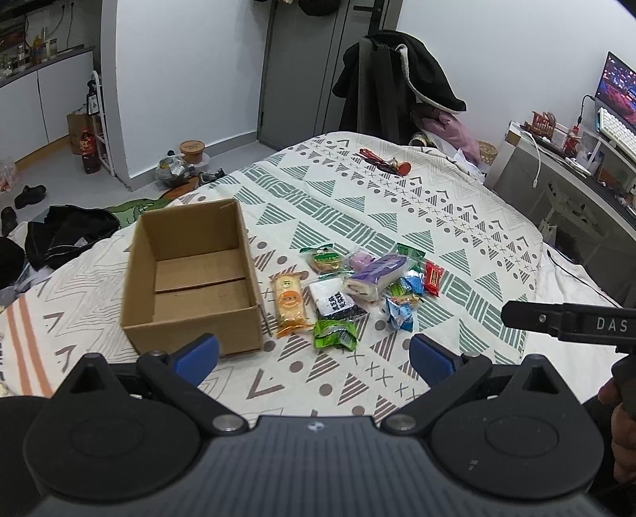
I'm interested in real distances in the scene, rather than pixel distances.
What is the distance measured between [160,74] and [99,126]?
0.503 meters

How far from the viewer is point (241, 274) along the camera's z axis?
1.446ft

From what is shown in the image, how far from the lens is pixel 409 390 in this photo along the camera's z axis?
1.097ft

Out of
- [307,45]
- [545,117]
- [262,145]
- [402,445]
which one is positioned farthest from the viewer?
[262,145]

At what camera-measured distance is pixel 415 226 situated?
1.963ft

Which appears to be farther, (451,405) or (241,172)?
(241,172)

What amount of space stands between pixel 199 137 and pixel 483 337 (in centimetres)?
165.4

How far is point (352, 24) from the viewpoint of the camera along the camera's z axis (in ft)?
3.543

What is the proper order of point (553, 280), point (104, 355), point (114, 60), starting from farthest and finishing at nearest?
point (114, 60) → point (553, 280) → point (104, 355)

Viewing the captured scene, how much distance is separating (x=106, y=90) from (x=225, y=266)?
1.312 m

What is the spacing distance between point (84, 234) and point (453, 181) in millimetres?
1212

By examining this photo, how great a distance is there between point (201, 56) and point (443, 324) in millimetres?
1579

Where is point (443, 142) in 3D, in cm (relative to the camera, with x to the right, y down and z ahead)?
(45.1, -42.9, 90.4)

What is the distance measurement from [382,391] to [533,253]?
56.9 centimetres

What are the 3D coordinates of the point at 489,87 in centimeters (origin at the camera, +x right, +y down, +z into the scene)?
(72.9, -74.0, 90.8)

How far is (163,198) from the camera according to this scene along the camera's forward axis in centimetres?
128.2

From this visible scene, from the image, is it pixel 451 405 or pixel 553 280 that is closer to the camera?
pixel 451 405

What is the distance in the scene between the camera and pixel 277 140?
5.858 feet

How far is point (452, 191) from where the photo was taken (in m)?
0.738

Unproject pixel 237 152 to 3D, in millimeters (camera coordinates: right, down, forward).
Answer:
(-482, -705, 1717)

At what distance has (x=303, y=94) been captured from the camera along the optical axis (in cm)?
148.3

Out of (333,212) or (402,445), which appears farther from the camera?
(333,212)

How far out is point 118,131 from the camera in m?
1.092
